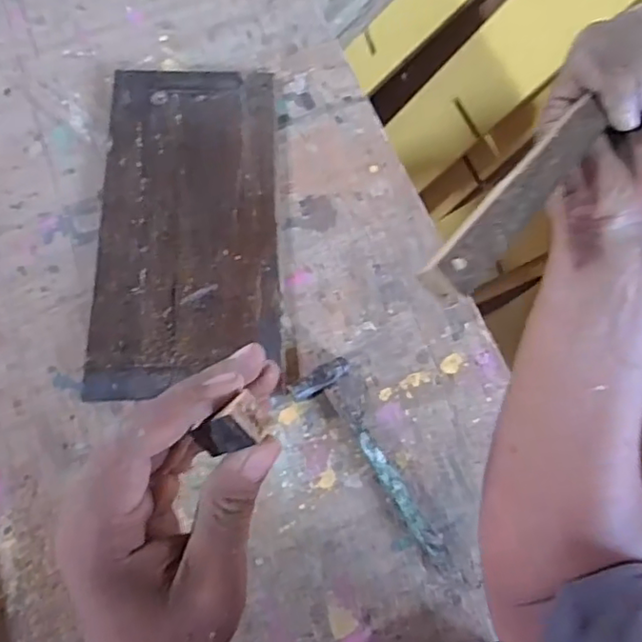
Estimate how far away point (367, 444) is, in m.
0.649
